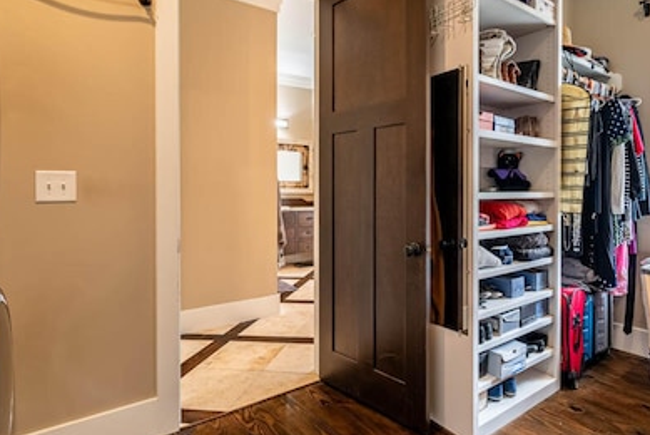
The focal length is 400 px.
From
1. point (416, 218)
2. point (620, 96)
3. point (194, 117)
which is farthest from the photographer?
point (194, 117)

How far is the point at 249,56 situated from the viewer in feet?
11.2

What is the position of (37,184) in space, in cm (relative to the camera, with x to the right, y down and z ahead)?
(-108, -14, 175)

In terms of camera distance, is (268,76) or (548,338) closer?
(548,338)

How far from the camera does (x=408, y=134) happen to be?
69.1 inches

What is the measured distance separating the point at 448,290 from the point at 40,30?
1943 millimetres

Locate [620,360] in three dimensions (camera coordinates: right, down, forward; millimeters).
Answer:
(1943, 932, 2431)

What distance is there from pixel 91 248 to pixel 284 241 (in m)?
3.81

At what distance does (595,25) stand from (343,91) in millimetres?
2056

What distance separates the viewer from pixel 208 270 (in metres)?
3.40

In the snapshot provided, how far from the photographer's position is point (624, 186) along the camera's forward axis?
2114 millimetres

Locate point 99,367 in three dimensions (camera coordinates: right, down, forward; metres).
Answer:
(-0.91, 0.61, 1.90)

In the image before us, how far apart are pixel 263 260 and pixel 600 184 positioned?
264 centimetres

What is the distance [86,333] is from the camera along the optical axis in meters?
1.87

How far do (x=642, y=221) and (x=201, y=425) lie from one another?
2.88 metres

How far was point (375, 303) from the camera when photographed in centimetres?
203

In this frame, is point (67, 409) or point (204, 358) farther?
point (204, 358)

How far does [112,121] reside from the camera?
72.7 inches

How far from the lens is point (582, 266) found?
2.52 meters

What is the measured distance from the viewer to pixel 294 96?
6429 millimetres

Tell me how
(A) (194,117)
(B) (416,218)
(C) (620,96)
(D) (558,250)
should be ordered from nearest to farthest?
(B) (416,218)
(D) (558,250)
(C) (620,96)
(A) (194,117)

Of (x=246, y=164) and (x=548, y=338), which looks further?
(x=246, y=164)

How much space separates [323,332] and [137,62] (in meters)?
1.65
